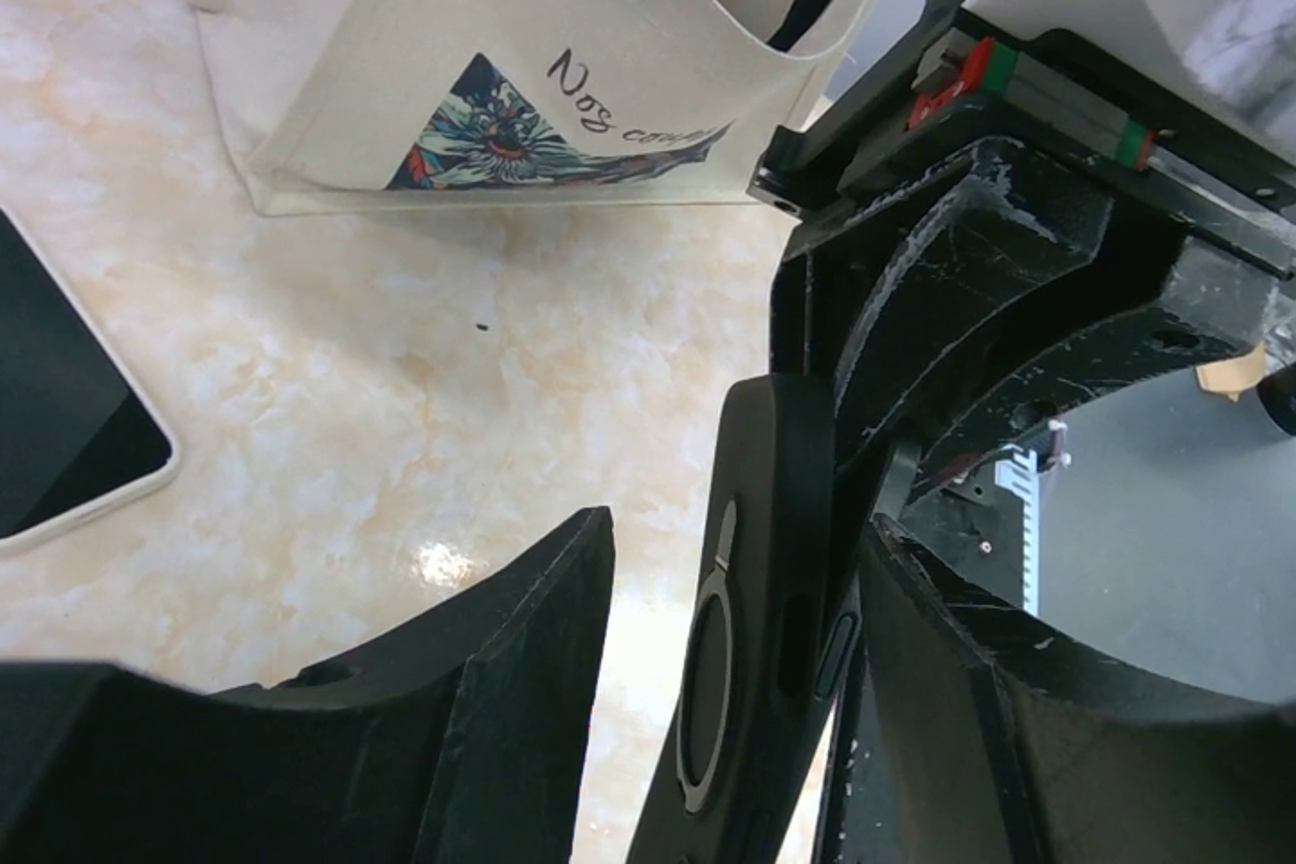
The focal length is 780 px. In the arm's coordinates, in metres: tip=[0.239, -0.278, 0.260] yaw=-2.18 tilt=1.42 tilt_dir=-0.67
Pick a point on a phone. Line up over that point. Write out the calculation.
Phone: pixel (67, 449)
Spot straight below the gripper: (729, 533)
Offset right in the picture ≈ -0.187 m
Offset up in the picture ≈ 0.088 m
Picture right, in the arm's axes = (cos(yaw), sin(yaw)) = (cos(-2.18), sin(-2.18)) = (-0.572, -0.820)
Picture up, in the arm's axes = (-sin(yaw), cos(yaw)) = (0.820, -0.572)
Move = offset right × picture right + offset up × picture up = -0.187 × (-0.572, -0.820) + 0.088 × (0.820, -0.572) = (0.179, 0.103) m
Goal = tip + move = (0.239, -0.278) + (0.179, 0.103) = (0.418, -0.175) m
Length of the move = √(0.179² + 0.103²) = 0.207 m
Lined up before the move (within 0.02 m)? 0.207 ≥ 0.02, so no
